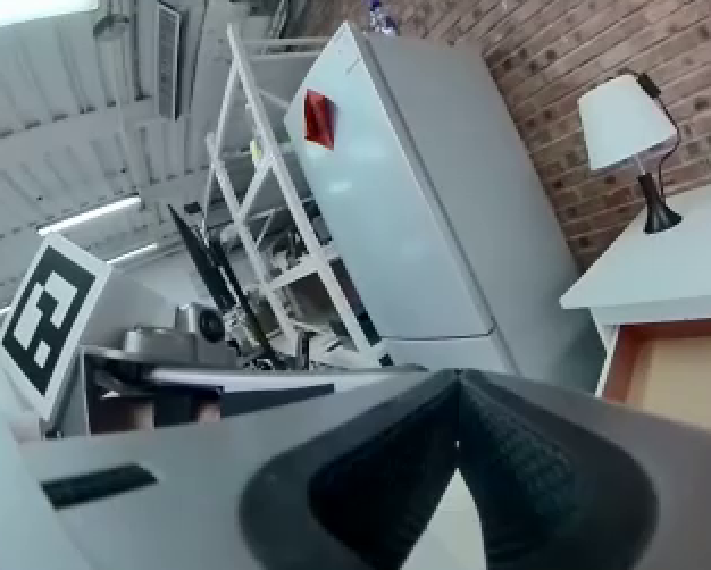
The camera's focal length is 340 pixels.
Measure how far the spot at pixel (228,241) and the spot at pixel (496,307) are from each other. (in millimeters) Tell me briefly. Roughly 2468 millimetres in a straight line.
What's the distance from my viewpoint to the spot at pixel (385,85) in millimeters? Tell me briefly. Estimated at 767 millimetres.
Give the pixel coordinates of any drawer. (696,375)
